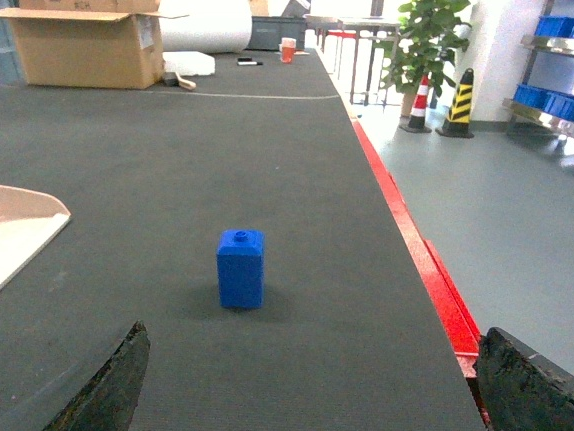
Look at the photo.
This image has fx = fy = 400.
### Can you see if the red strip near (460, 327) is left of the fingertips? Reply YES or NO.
NO

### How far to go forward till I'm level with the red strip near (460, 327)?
25.0 cm

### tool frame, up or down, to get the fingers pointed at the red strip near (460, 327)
down

